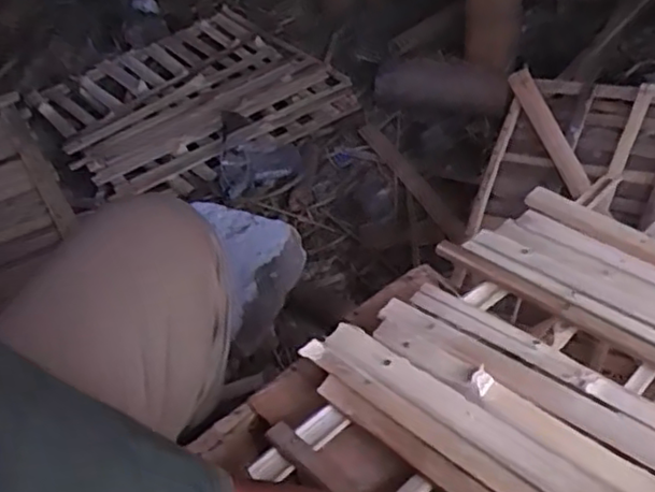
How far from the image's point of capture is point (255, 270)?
1000mm

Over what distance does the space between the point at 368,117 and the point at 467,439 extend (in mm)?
912

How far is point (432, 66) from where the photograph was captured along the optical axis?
1.325 meters

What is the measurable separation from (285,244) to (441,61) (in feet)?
1.760

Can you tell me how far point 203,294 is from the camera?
0.576m

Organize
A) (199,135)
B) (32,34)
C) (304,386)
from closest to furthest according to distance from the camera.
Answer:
(304,386) < (199,135) < (32,34)

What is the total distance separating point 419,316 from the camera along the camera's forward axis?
2.075 ft

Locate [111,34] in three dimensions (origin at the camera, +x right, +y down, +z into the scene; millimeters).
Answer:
(-453, -444, 1544)

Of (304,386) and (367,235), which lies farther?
(367,235)

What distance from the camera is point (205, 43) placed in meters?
1.539

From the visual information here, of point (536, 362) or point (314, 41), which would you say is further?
point (314, 41)

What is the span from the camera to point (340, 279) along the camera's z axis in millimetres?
1135

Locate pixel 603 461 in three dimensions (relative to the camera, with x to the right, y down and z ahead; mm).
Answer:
(204, 159, 523)

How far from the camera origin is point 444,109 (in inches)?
51.45

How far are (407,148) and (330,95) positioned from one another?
0.186m

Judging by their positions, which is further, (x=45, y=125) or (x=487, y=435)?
(x=45, y=125)

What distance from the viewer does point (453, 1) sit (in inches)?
58.13

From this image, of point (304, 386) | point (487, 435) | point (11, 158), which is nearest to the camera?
point (487, 435)

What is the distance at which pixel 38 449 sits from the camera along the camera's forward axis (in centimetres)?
31.3

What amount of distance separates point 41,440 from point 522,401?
37.2 centimetres

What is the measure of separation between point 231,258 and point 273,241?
6.3cm

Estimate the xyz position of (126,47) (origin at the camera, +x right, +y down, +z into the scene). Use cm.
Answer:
(-42.0, -41.5, 153.6)

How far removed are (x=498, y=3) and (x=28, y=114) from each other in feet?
2.759
